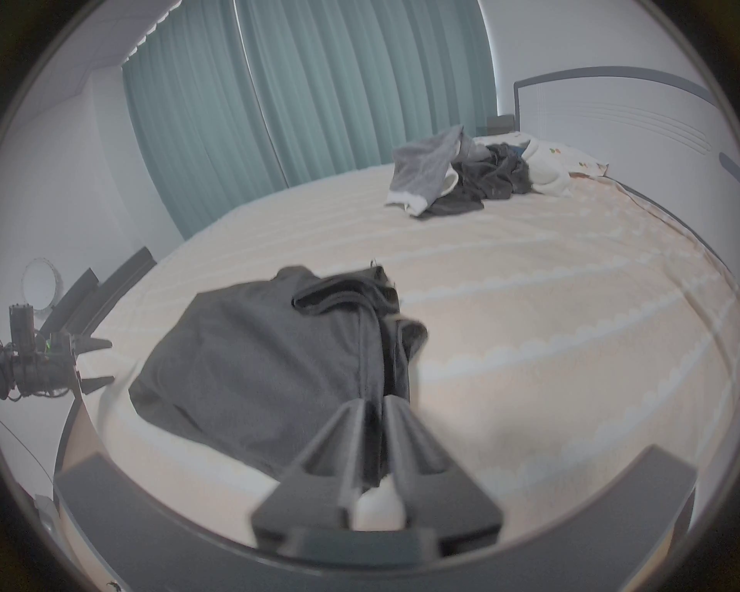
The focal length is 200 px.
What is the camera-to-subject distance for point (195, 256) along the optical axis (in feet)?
1.80

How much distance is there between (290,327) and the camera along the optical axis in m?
0.15

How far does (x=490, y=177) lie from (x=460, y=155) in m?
0.07

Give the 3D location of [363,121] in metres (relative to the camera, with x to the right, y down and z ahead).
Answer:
(-0.041, -1.256, 1.147)

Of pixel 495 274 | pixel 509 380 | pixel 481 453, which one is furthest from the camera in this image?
pixel 495 274

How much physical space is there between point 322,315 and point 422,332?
0.08 m

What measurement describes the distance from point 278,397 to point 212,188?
90.44 inches

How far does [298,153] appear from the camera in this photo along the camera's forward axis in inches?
52.00

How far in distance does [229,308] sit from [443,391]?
20.4 centimetres

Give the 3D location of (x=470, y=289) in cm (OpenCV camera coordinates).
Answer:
(9.8, -0.7, 18.2)

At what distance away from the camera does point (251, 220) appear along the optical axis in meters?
0.68

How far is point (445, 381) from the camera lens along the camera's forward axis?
0.12 m

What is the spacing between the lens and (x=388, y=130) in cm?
118.4

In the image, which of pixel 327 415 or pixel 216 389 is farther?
pixel 216 389

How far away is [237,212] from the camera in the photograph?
1.02 meters

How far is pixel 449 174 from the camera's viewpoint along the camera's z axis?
28.9cm

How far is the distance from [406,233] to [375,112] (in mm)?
1447

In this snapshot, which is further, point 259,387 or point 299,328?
point 299,328

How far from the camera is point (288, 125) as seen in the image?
1161 millimetres

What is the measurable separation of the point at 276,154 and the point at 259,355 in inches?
70.91

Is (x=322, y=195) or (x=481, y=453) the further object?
(x=322, y=195)

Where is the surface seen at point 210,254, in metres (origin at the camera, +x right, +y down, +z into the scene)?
(-0.473, -0.124, 0.490)

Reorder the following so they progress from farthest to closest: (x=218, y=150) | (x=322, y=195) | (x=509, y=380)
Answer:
(x=218, y=150) > (x=322, y=195) > (x=509, y=380)
